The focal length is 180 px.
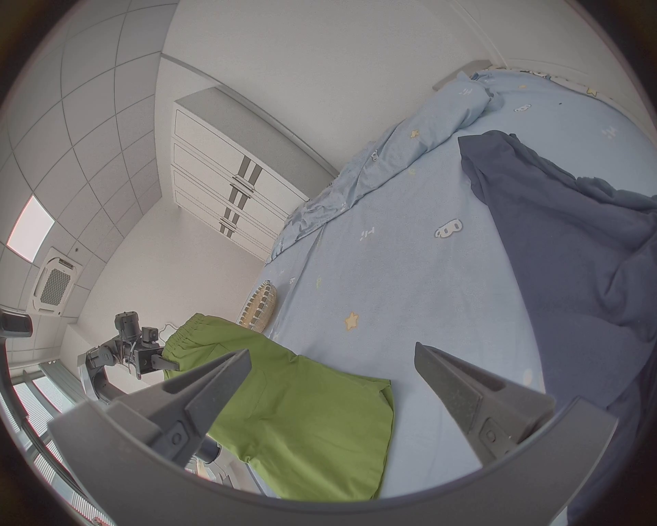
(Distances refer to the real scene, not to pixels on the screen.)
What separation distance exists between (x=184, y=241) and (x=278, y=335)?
3578mm

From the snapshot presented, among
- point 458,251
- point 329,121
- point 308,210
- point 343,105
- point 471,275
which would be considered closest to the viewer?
point 471,275

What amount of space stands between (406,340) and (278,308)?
0.550 metres

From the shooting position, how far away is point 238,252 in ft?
10.721

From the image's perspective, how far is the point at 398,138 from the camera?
1.675ft

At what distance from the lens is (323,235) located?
2.424ft

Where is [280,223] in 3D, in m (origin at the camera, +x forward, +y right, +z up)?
(1.818, -0.506, 0.424)

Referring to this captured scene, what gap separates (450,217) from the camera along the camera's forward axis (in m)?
0.270

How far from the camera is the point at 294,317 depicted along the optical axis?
20.66 inches

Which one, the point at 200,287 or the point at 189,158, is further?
the point at 200,287

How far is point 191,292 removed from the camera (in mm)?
2851

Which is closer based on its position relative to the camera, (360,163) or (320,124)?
(360,163)

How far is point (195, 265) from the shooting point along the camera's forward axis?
2.923 metres

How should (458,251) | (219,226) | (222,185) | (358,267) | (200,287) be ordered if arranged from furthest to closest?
(200,287), (219,226), (222,185), (358,267), (458,251)

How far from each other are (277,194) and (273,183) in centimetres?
11.5

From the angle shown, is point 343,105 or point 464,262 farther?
point 343,105

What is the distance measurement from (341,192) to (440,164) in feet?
1.368

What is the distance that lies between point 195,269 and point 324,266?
3.459 meters

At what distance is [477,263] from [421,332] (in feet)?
0.397

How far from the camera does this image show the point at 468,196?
10.03 inches

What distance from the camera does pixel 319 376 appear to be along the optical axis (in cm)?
27.4

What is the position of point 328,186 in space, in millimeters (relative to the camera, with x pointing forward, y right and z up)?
(1136, 2, 517)

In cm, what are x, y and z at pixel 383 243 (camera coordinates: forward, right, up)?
(39.0, 12.6, 4.6)
